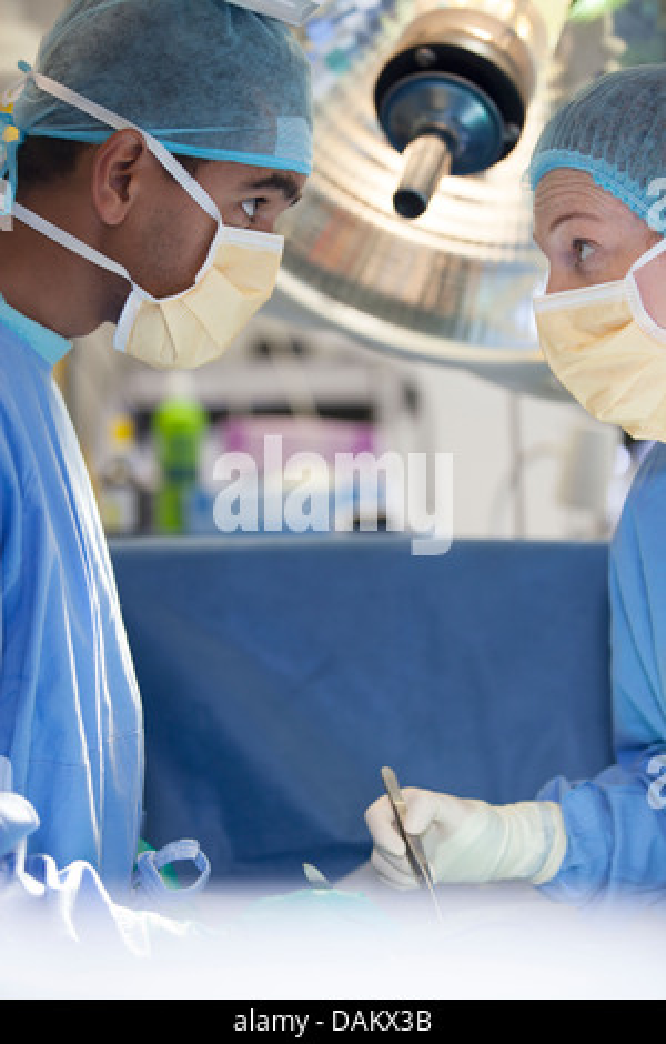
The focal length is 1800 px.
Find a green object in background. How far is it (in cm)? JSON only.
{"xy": [176, 458], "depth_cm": 294.1}
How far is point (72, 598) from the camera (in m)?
1.097
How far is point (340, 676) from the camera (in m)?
1.441
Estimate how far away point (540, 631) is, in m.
1.462
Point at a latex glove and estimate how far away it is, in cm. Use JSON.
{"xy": [469, 840], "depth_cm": 120.9}
